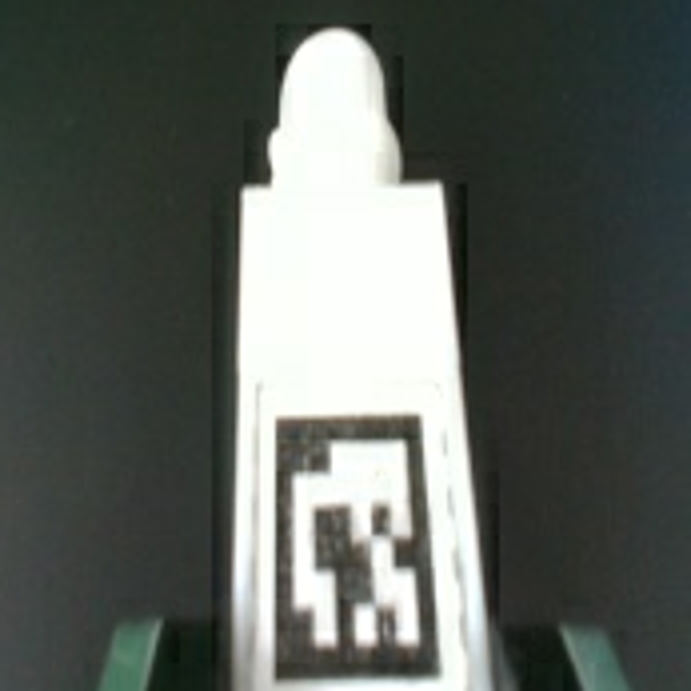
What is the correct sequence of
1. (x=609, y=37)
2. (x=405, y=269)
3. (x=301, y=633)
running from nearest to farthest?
(x=301, y=633)
(x=405, y=269)
(x=609, y=37)

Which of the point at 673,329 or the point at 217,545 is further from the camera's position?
the point at 673,329

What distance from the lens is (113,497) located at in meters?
0.110

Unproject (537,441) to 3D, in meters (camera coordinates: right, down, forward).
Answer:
(0.036, 0.010, 0.121)

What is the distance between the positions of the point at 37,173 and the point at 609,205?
124 mm

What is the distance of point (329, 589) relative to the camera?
0.075 metres

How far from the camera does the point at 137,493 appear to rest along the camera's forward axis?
0.111 m

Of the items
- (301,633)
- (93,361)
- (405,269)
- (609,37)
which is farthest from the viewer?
(609,37)

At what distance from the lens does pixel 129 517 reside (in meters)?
0.110

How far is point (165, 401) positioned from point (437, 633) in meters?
0.063

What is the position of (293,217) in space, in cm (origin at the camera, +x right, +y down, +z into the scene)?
(-0.8, -1.1, 9.5)

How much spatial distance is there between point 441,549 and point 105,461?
65mm

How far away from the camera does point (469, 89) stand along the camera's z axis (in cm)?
15.0

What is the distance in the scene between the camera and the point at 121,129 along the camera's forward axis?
0.138m

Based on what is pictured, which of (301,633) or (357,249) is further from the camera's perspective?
(357,249)

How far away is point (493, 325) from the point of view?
129 millimetres

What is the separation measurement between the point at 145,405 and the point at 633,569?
9.0 centimetres

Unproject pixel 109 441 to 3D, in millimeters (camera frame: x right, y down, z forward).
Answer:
(-43, 10, 114)

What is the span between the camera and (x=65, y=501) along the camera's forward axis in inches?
4.31

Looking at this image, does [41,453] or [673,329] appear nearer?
[41,453]

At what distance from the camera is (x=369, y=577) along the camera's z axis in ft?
0.251

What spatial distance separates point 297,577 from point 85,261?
0.074 metres
